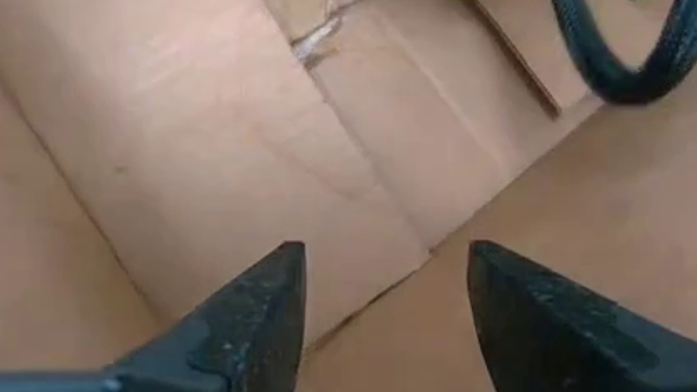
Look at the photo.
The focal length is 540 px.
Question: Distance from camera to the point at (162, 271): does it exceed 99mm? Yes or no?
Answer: yes

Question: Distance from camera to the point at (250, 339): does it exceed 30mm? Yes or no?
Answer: yes

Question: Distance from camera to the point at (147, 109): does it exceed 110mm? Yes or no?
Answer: yes

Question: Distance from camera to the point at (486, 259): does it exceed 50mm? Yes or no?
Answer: yes

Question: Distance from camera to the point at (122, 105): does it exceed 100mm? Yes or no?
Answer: yes

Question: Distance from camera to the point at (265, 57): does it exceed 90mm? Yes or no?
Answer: yes

